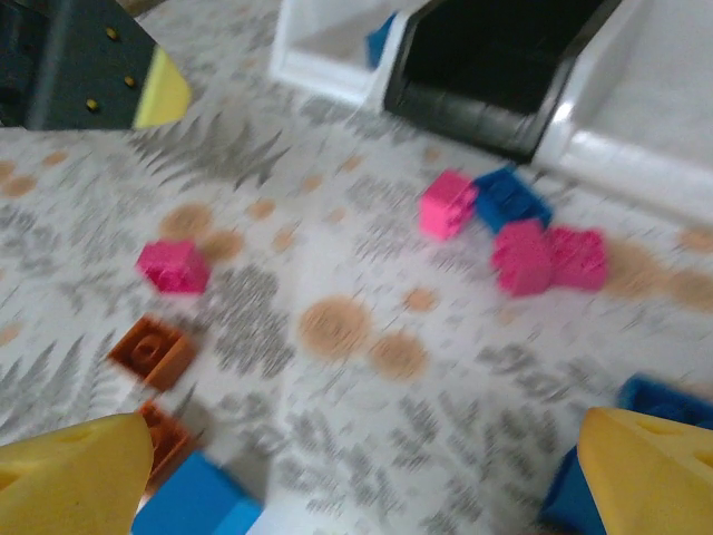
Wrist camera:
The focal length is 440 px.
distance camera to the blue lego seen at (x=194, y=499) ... 17.7 cm
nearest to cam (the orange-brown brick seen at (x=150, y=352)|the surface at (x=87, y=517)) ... the surface at (x=87, y=517)
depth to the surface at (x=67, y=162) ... 38.5 cm
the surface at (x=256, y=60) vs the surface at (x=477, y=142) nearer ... the surface at (x=477, y=142)
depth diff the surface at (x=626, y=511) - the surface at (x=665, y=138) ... -23.8 cm
